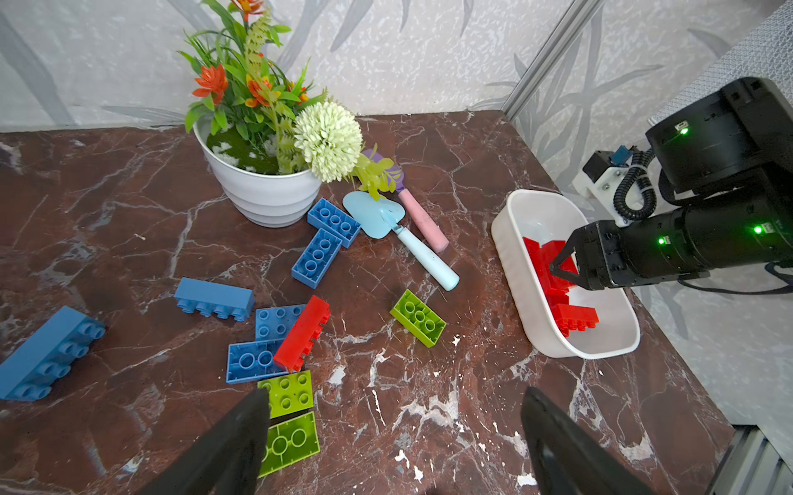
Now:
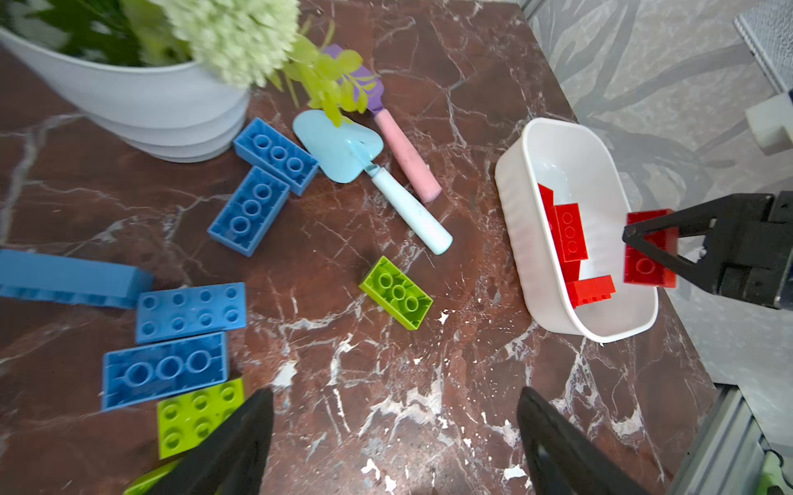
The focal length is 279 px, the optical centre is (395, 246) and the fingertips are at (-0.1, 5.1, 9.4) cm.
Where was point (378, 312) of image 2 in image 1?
[404, 333]
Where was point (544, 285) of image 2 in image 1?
[535, 312]
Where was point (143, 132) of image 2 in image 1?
[262, 208]
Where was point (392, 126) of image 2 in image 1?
[411, 200]
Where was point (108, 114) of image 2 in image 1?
[245, 197]
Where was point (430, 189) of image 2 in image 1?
[441, 243]
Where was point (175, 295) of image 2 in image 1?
[278, 310]
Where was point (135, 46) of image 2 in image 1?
[269, 162]
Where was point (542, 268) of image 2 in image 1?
[532, 300]
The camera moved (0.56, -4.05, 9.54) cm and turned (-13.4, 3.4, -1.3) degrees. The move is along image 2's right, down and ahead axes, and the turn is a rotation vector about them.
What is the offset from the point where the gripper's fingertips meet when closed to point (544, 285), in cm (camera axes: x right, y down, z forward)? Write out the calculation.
Match in image 1: (535, 312)
Lens distortion: small
Without the rotation = (535, 312) rotated by (13.4, -3.4, 1.3) degrees = (511, 247)
Shift in y = 247 - 285 = -38 px
Pixels from centre = 247 - 246 = 1 px
Depth = (focal length * move down - pixels from centre * move ahead) / shift = (279 * (-4.05) - 1 * 9.54) / (-38) = (-1129.95 - 9.54) / (-38) = -1139.49 / (-38) = 30.0 cm
Right of the camera ≈ 16.1 cm
Down from the camera ≈ 4.0 cm
Offset = (right, down, depth) - fingertips = (16.1, 4.0, 30.0) - (-0.1, 5.1, 9.4) = (16.2, -1.1, 20.6) cm
Between the fingers? no
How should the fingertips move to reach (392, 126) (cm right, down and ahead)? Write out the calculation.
Match in image 1: (411, 200)
Lens distortion: small
Without the rotation = (411, 200) rotated by (13.4, -3.4, 1.3) degrees = (397, 129)
Shift in x = 397 - 392 = 5 px, too small to triangulate
Depth by eye ≈ 29.4 cm
Right of the camera ≈ -0.3 cm
Down from the camera ≈ -11.8 cm
Offset = (right, down, depth) - fingertips = (-0.3, -11.8, 29.4) - (-0.1, 5.1, 9.4) = (-0.2, -16.9, 20.0) cm
Between the fingers? no
